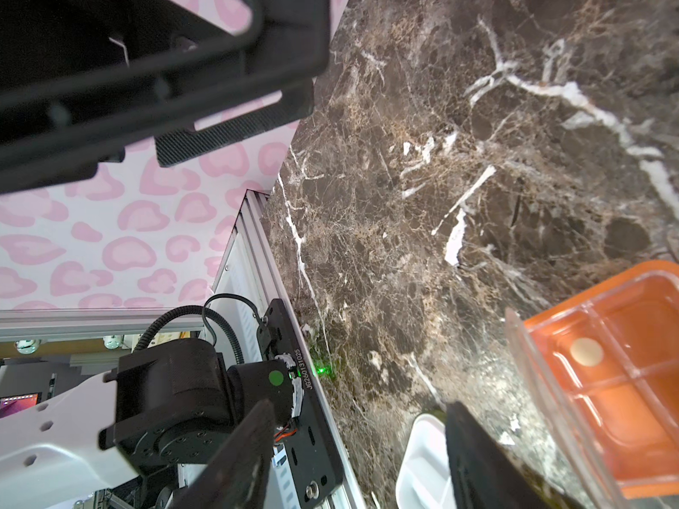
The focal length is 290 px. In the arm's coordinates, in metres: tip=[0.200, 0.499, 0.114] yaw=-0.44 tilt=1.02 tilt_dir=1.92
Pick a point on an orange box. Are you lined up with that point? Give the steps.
Orange box: pixel (642, 381)
Where the gripper would land if lowered vertically: (498, 373)
Error right in the picture ~ 0.061 m
Error up in the picture ~ 0.008 m (measured in the arm's xy plane; from this camera angle, the point appears below the landing spot)
Picture right, in the arm's axes = (cos(yaw), sin(yaw)) = (cos(-0.44), sin(-0.44)) = (0.905, -0.426)
Picture up, in the arm's axes = (-sin(yaw), cos(yaw)) = (0.426, 0.905)
Move = error right * picture right + error up * picture up = 0.061 * (0.905, -0.426) + 0.008 * (0.426, 0.905) = (0.059, -0.019) m
Target = tip + move = (0.200, 0.499) + (0.059, -0.019) = (0.259, 0.480) m
Distance to move = sqrt(0.059**2 + (-0.019)**2) = 0.062 m
Lined up (within 0.02 m)? 0.062 >= 0.02, so no
